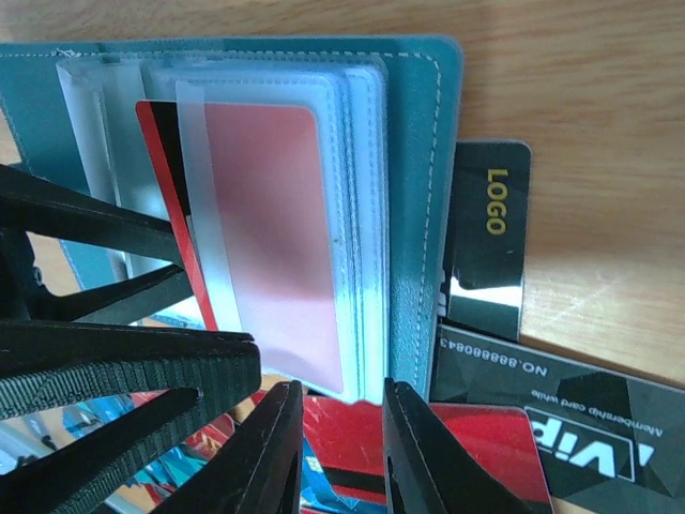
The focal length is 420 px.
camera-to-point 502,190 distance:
3.5 inches
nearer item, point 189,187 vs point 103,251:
Point 189,187
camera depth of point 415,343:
4.4 inches
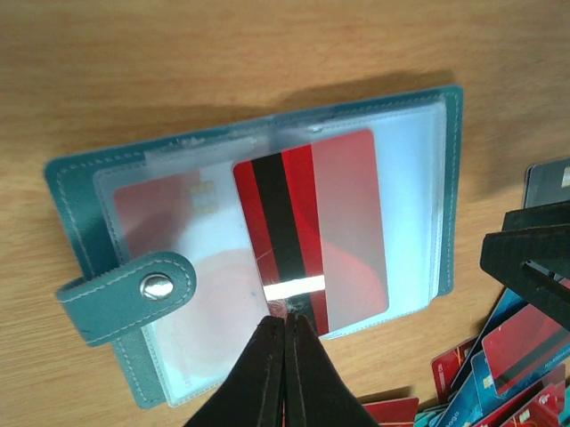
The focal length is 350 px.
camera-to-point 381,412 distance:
7.9 inches
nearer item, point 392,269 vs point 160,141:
Point 160,141
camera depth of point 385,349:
7.5 inches
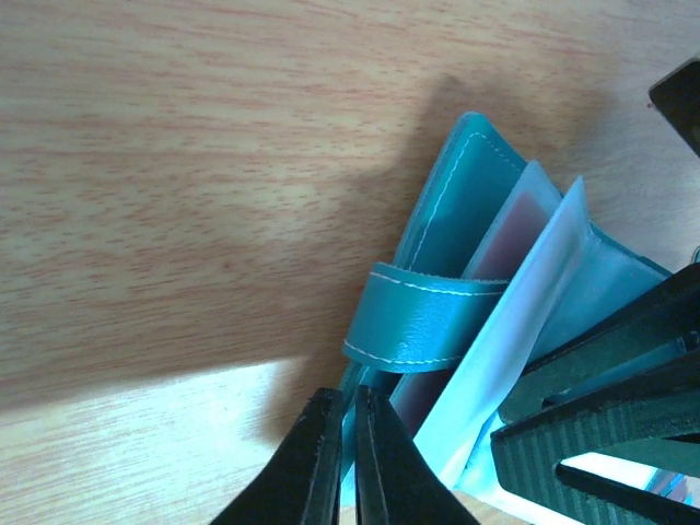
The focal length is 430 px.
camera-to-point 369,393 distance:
3.5 inches
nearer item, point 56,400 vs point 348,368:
Point 56,400
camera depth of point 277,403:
4.3 inches
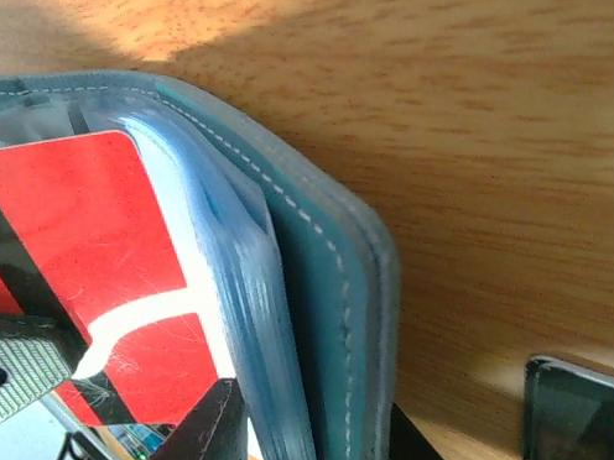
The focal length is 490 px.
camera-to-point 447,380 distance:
3.1 inches
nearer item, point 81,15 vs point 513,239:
Point 513,239
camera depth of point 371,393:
2.8 inches
